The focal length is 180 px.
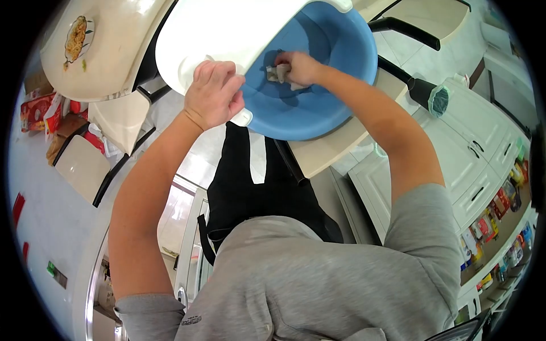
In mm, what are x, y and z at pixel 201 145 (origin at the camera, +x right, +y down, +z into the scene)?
(-568, -172, 1226)

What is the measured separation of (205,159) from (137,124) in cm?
70.3

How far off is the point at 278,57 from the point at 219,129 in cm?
83.2

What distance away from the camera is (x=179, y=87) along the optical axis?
0.278 m

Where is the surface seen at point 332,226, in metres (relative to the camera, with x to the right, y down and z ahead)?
(0.161, 0.168, 0.468)

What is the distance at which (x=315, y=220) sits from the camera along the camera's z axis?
44.8 cm

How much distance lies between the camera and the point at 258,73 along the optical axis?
1.369 feet

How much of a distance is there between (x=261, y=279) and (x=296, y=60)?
40.9 centimetres

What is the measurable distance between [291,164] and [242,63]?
28.2 cm

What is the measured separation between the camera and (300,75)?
34.5 cm

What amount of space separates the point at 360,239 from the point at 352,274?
0.779 m

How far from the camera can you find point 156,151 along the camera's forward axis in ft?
0.734

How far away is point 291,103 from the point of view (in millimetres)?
466

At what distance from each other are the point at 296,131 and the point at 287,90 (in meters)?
0.163

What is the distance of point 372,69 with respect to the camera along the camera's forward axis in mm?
297

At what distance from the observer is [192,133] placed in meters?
0.285

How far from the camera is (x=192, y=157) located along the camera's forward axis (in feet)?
4.111

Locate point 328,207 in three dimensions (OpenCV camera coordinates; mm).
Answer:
(298, 226, 953)
